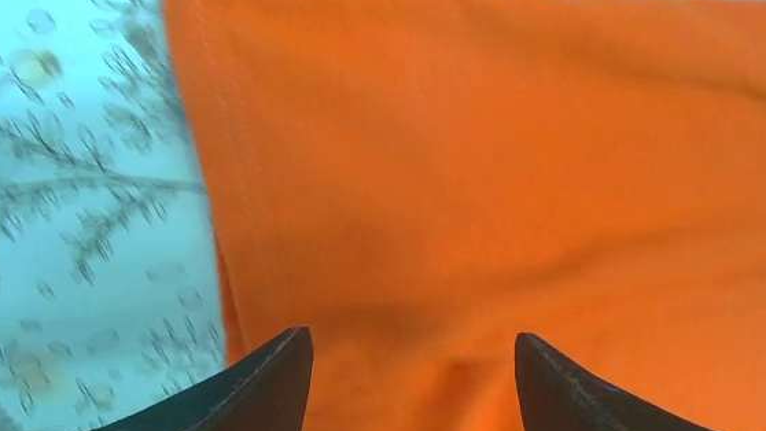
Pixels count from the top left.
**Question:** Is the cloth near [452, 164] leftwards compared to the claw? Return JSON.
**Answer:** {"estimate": false}

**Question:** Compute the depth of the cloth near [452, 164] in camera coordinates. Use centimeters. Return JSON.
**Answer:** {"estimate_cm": 18.9}

